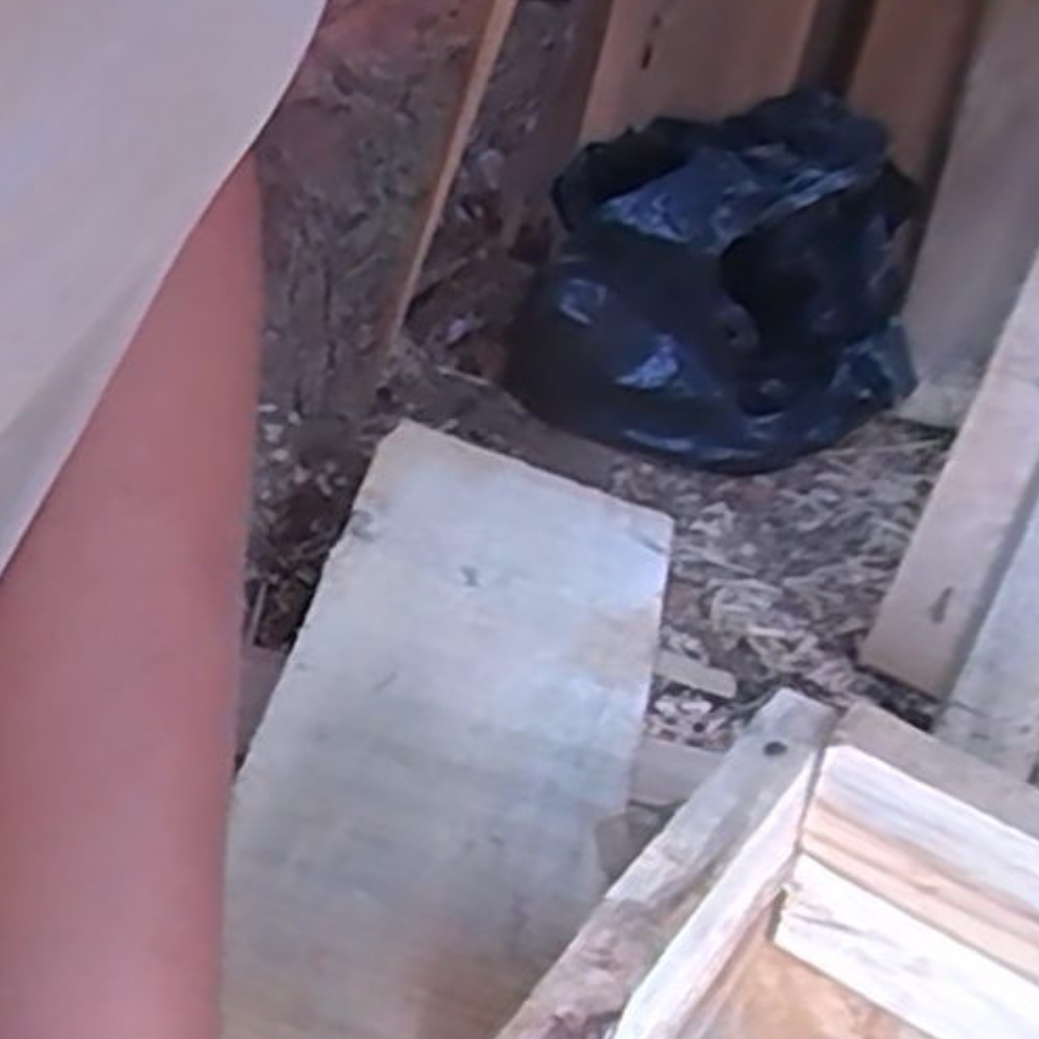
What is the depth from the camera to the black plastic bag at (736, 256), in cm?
70.8
